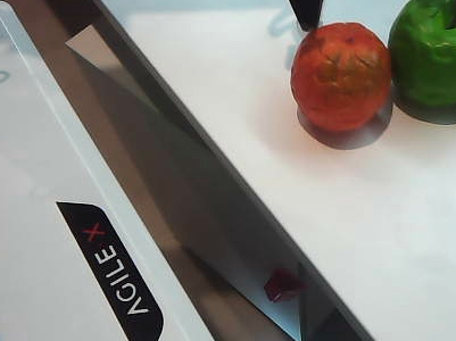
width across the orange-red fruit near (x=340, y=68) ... 68 millimetres
